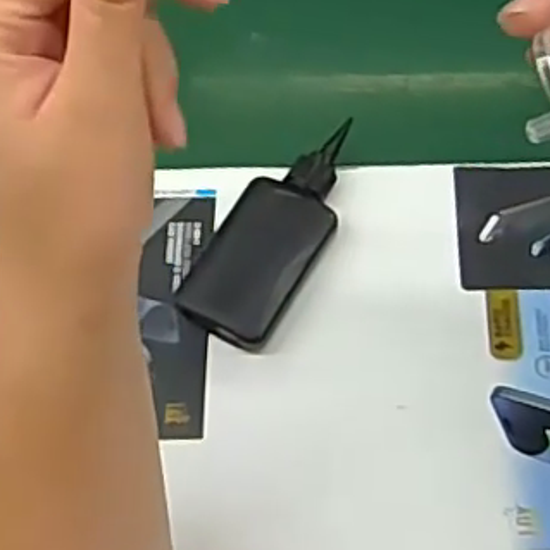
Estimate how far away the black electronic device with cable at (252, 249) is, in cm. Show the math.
Edge pixels: (349, 119), (214, 336)
True span ≈ 14.2 cm
Span in the image = sqrt((349 - 214)^2 + (336 - 119)^2) = 256 px
Focal length ≈ 970 px
Depth = focal length * true span / span in the image = 970 * 14.2 / 256 = 53.8 cm
